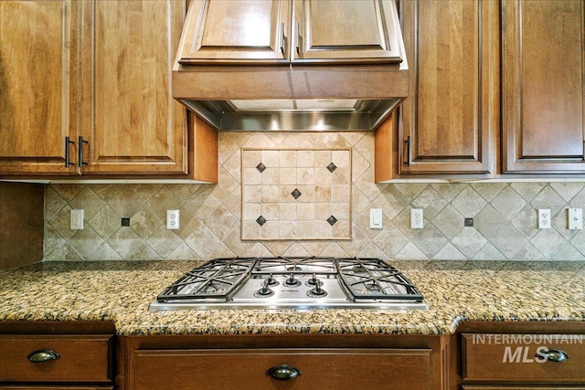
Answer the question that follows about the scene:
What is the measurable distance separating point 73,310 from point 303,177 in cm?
117

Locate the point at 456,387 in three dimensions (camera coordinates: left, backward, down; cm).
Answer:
(-56, -96, 65)

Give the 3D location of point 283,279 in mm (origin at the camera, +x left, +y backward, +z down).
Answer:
(39, -1267, 377)

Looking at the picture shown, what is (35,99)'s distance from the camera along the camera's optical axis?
1235 millimetres

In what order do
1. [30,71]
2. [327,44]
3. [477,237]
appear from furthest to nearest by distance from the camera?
[477,237], [30,71], [327,44]

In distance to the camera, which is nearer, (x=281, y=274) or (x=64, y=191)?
(x=281, y=274)

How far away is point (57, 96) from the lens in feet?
4.07

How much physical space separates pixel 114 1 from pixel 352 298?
1581mm

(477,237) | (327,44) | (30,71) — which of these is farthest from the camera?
(477,237)

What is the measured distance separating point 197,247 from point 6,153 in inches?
37.0

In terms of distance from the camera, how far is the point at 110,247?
1633 mm

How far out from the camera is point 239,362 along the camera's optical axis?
2.99 feet

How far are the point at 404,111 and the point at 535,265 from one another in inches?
44.4

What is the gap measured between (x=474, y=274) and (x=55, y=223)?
2.27 metres

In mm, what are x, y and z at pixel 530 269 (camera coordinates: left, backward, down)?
(-1203, -1429, 379)

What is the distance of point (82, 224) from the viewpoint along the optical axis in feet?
5.34

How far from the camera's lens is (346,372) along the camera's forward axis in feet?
2.97

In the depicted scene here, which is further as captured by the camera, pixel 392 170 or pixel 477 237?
pixel 477 237

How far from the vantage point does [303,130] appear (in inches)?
63.0

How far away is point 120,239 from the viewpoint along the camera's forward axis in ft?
5.37

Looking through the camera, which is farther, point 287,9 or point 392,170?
point 392,170

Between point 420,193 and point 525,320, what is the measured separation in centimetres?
82

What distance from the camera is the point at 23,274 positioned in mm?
1357
